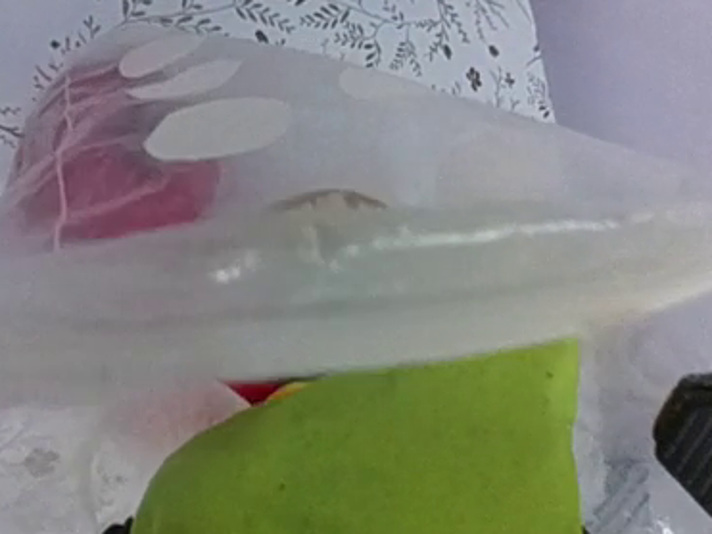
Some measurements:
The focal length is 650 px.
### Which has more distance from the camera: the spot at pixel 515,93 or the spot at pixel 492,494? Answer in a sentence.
It would be the spot at pixel 515,93.

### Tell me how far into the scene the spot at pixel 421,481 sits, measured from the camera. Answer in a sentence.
That's 0.077 meters.

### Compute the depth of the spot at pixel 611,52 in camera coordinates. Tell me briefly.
0.521 meters from the camera.

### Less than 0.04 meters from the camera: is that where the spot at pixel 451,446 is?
No.

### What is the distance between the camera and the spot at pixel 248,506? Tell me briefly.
Maybe 0.073 meters.

